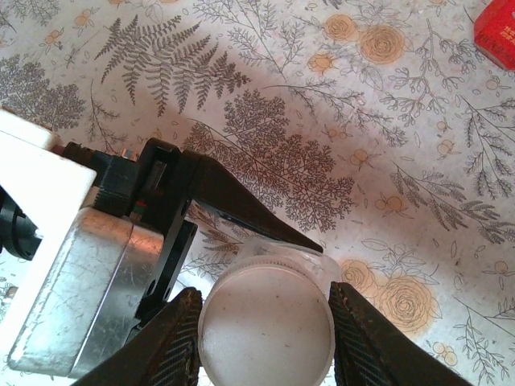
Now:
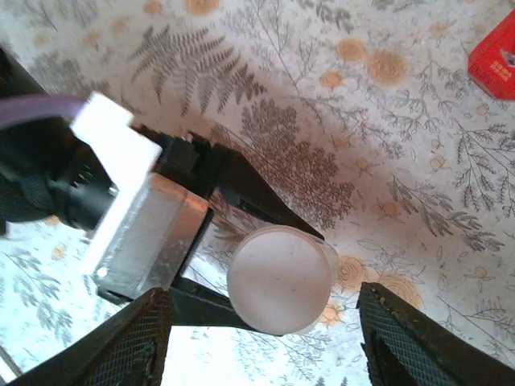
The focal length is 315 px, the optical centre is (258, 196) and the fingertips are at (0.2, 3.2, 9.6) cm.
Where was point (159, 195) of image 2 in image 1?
[91, 241]
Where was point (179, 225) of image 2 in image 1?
[124, 275]
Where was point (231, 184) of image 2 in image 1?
[205, 197]
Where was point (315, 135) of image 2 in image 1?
[307, 126]
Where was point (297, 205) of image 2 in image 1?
[292, 206]
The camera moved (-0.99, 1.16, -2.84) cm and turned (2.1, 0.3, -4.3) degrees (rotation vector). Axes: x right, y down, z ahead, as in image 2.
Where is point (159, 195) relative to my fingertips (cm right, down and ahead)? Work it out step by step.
Same point in image 1: (91, 241)
Lens distortion: small
With the camera's turn undone = (91, 241) rotated by (-2.1, -0.3, 4.3) degrees = (85, 240)
Disparity in x = 85 - 159 = -74 px
Pixels from centre = 85 - 258 = -173 px
Depth = (focal length * move right - pixels from centre * move ahead) / disparity = (315 * (-0.99) - (-173) * (-2.84)) / (-74) = (-311.85 - 491.32) / (-74) = -803.17 / (-74) = 10.9 cm
Right of the camera = (x - centre x) * depth / focal length = (159 - 258) * 10.9 / 315 = -3.4 cm
Down from the camera = (y - centre y) * depth / focal length = (195 - 196) * 10.9 / 315 = 0.0 cm
Offset = (right, down, depth) - fingertips = (-3.4, 0.0, 10.9) - (0.2, 3.2, 9.6) = (-3.6, -3.2, 1.3) cm
Would the fingertips close on that exact spot? no
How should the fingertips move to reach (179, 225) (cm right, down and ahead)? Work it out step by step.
Same point in image 1: (124, 275)
Lens distortion: small
With the camera's turn undone = (124, 275) rotated by (-2.1, -0.3, 4.3) degrees = (115, 277)
Disparity in x = 115 - 179 = -64 px
Pixels from centre = 115 - 258 = -143 px
Depth = (focal length * move right - pixels from centre * move ahead) / disparity = (315 * (-0.99) - (-143) * (-2.84)) / (-64) = (-311.85 - 406.12) / (-64) = -717.97 / (-64) = 11.2 cm
Right of the camera = (x - centre x) * depth / focal length = (179 - 258) * 11.2 / 315 = -2.8 cm
Down from the camera = (y - centre y) * depth / focal length = (225 - 196) * 11.2 / 315 = 1.0 cm
Offset = (right, down, depth) - fingertips = (-2.8, 1.0, 11.2) - (0.2, 3.2, 9.6) = (-3.0, -2.2, 1.6) cm
Would the fingertips close on that exact spot? no
